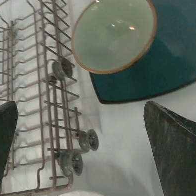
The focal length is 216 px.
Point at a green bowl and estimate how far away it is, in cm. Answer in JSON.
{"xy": [114, 29], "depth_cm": 31.8}
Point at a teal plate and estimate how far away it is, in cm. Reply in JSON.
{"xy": [187, 44], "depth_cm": 28.0}
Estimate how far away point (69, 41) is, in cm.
40.6
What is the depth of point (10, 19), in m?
0.53
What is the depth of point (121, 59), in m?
0.31
